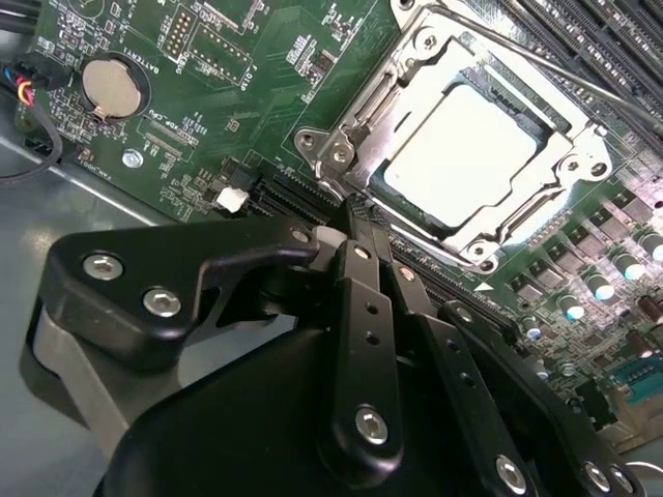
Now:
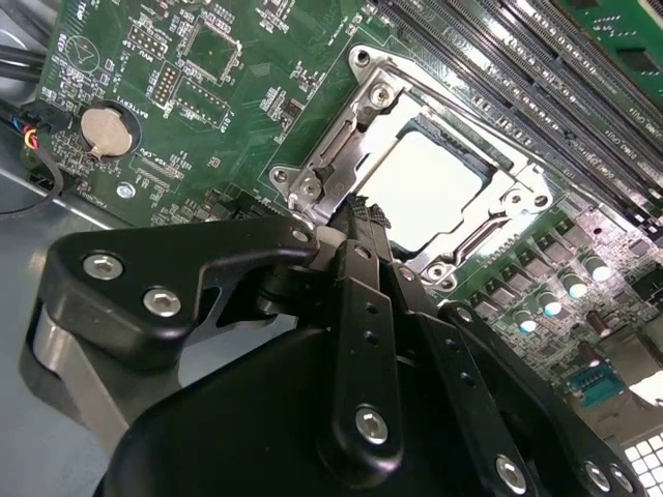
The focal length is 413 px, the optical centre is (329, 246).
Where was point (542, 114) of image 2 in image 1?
[608, 66]
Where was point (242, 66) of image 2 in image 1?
[268, 10]
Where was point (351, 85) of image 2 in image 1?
[392, 33]
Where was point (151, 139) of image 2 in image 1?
[162, 98]
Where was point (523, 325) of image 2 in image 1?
[570, 311]
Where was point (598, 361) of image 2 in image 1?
[650, 352]
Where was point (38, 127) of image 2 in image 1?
[34, 80]
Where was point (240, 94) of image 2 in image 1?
[264, 44]
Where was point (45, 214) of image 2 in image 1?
[41, 184]
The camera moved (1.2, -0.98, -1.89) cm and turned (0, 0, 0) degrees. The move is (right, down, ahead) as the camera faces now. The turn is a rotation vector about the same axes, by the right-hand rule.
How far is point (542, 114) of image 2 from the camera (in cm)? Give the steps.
Match in image 1: (608, 66)
Lens distortion: small
Without the rotation = (608, 66) rotated by (0, 0, 0) degrees = (608, 66)
Disparity in x = 608 − 542 = 66 px
Pixels from centre = 608 − 329 = 279 px
Depth = (focal length × move right − pixels from centre × move ahead) / disparity = (413 × 1.2 − 279 × (-1.89)) / 66 = (495.6 − (-527.31)) / 66 = 1022.91 / 66 = 15.5 cm
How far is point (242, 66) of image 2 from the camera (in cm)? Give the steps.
Match in image 1: (268, 10)
Lens distortion: small
Without the rotation = (268, 10) rotated by (0, 0, 0) degrees = (268, 10)
Disparity in y = 10 − 66 = -56 px
Pixels from centre = 10 − 246 = -236 px
Depth = (focal length × move down − pixels from centre × move ahead) / disparity = (413 × (-0.98) − (-236) × (-1.89)) / (-56) = (-404.74 − 446.04) / (-56) = -850.78 / (-56) = 15.2 cm
